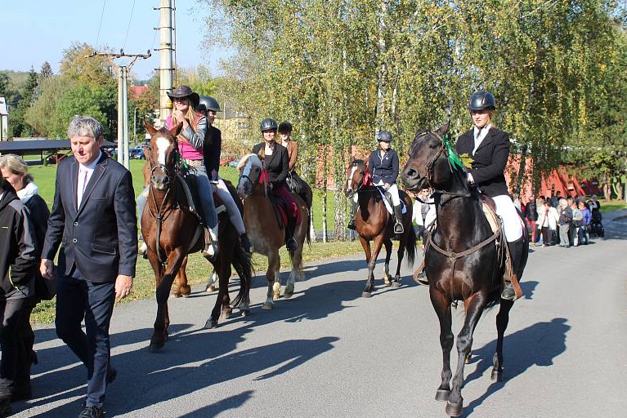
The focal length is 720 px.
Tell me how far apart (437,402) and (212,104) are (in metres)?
5.74

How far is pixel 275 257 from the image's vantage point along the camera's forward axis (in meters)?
11.6

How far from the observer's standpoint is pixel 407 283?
14.6 m

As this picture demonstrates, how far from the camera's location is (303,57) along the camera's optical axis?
25.9 metres

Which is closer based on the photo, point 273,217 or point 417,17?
point 273,217

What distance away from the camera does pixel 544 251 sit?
25749 mm

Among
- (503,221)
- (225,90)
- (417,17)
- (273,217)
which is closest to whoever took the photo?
(503,221)

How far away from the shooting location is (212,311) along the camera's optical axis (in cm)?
1022

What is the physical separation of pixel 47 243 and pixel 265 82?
21629mm

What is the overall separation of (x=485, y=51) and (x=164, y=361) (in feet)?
67.8

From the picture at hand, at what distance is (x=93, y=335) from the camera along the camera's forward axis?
5.74 meters

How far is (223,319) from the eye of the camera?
34.0 ft

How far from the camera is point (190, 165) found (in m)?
9.38

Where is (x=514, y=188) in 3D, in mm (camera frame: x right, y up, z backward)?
(8727, 869, -31022)

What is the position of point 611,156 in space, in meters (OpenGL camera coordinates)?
(22.51, 3.99, -54.04)

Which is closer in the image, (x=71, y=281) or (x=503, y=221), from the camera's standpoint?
(x=71, y=281)

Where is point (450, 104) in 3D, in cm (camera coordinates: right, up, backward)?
(498, 378, -2591)

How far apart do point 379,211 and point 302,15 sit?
46.3ft

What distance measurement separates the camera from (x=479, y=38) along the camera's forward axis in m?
24.9

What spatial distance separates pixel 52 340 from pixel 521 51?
76.0ft

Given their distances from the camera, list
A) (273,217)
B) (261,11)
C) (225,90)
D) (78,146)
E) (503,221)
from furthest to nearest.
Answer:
1. (225,90)
2. (261,11)
3. (273,217)
4. (503,221)
5. (78,146)

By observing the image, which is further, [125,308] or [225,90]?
[225,90]

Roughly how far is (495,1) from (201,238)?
63.2 feet
